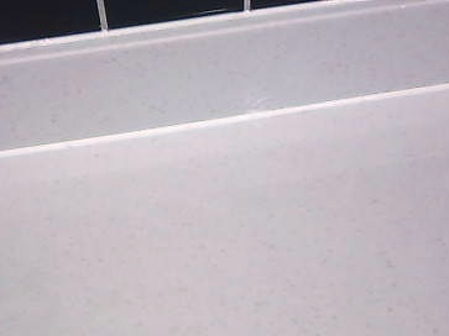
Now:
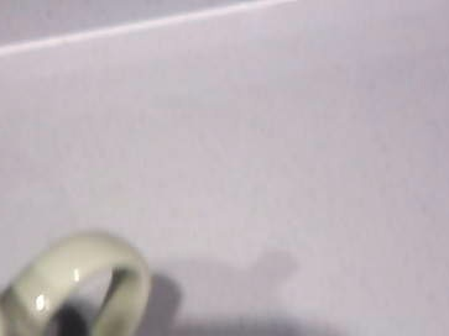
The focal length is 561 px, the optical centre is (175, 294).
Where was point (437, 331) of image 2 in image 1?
out of view
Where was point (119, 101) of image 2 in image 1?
[120, 207]
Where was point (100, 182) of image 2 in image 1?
[97, 291]
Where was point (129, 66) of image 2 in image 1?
[131, 172]
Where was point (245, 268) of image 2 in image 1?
out of view
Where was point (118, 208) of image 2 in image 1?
[114, 320]
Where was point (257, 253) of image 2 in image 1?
out of view
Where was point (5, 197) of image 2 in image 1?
out of view
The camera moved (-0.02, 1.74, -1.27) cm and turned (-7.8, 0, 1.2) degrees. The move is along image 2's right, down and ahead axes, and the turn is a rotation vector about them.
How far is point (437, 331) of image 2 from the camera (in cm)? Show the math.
In image 1: out of view, so can't triangulate
Depth by eye ≈ 19.9 cm
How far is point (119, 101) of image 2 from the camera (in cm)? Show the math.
In image 1: (120, 207)
Lens distortion: small
Without the rotation = (120, 207) rotated by (7.8, 0, -1.2) degrees = (116, 128)
Shift in y = 128 - 101 = 27 px
Pixels from centre = 128 - 294 = -166 px
Depth = (focal length · move down - pixels from centre · move ahead) / shift = (561 · 1.74 - (-166) · (-1.27)) / 27 = (976.14 - 210.82) / 27 = 765.32 / 27 = 28.3 cm
